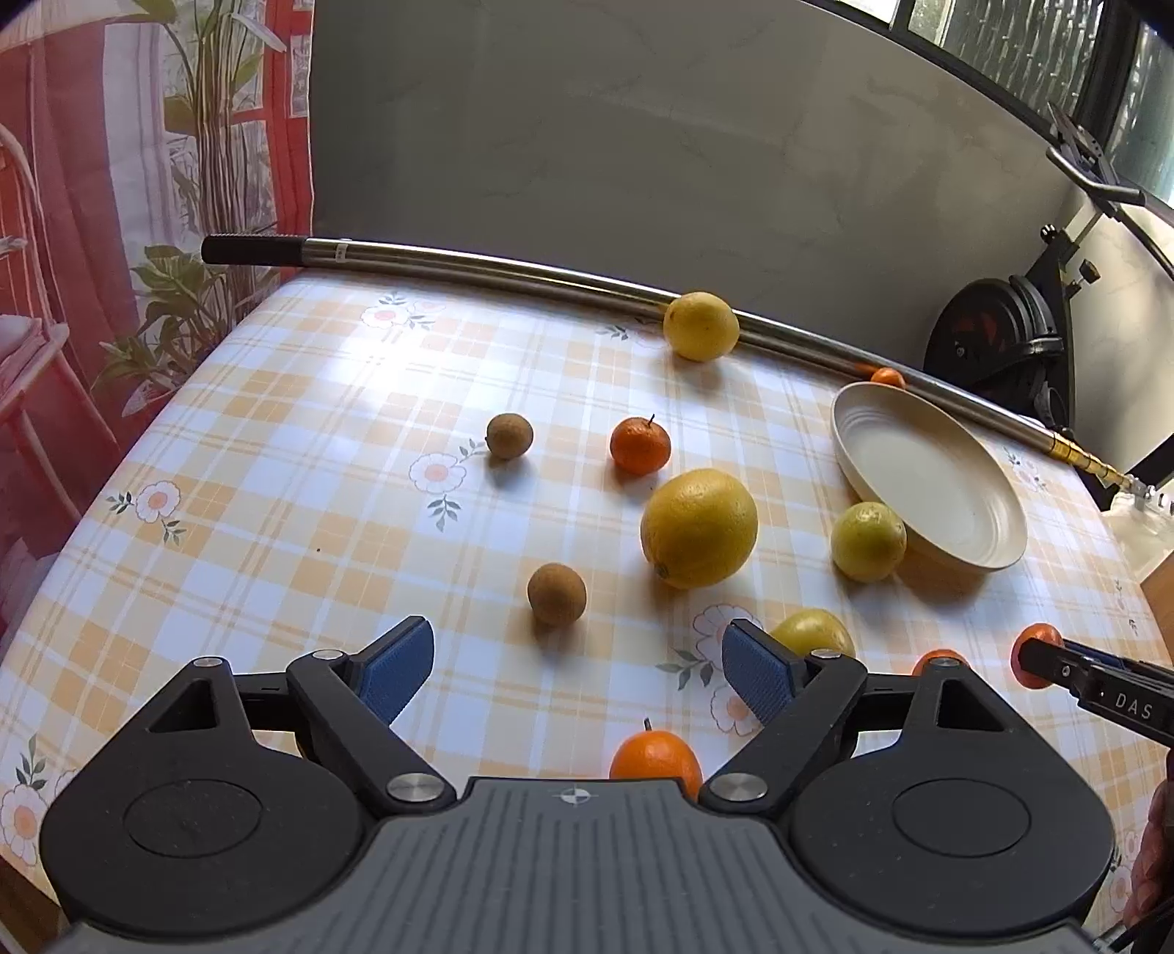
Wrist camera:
distant one of the metal pole, the large lemon ... The metal pole
farther target (the small stemmed orange, the stemmed mandarin) ... The stemmed mandarin
the brown longan z distance from camera ... 0.236 meters
the brown longan aperture needed ... 0.026 meters
3D distance between the stemmed mandarin at (640, 445) and the brown longan at (556, 595) ... 0.112 meters
